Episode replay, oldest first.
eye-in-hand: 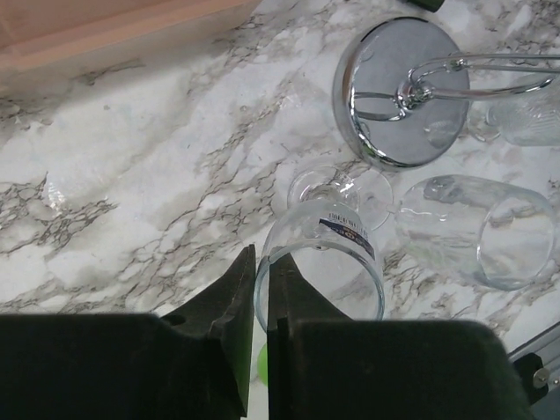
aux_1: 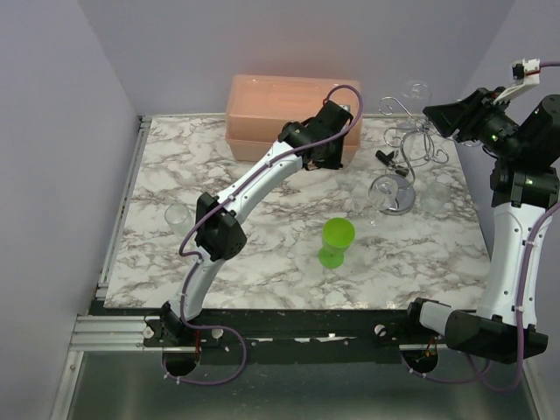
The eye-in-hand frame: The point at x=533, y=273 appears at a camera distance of 19 cm.
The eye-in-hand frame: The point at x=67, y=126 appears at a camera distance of 28 cm.
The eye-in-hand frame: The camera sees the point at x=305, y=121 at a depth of 33 cm.
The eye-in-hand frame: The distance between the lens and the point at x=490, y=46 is 37 cm.
